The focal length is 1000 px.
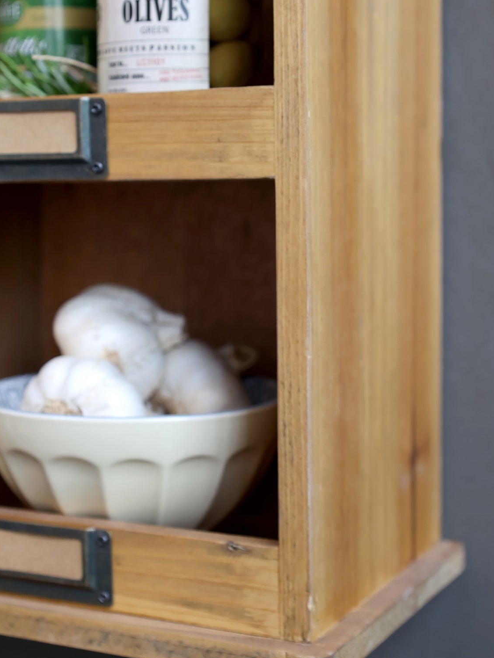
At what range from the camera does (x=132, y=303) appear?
71 centimetres

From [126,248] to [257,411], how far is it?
0.86 ft

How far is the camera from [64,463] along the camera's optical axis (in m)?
0.64

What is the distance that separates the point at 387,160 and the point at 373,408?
0.16 metres

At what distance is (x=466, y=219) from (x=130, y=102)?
0.93 feet

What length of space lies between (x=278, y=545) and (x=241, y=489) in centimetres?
11

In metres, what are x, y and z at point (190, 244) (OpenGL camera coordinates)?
(-0.05, 0.07, -0.83)

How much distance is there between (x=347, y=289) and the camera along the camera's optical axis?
599 mm

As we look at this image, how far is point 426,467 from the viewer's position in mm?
737

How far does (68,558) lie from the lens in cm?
62

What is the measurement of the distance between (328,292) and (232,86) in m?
0.16

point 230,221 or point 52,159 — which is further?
point 230,221

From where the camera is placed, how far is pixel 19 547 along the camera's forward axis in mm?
632

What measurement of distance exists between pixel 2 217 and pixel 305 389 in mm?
377

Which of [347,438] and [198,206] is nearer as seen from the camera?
[347,438]

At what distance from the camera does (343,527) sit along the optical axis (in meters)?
0.60

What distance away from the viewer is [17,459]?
2.16 ft

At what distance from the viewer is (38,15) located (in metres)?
0.70

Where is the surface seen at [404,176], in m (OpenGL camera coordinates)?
(0.11, 0.10, -0.67)

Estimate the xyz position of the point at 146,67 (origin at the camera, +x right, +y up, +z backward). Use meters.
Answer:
(-0.06, 0.15, -0.59)
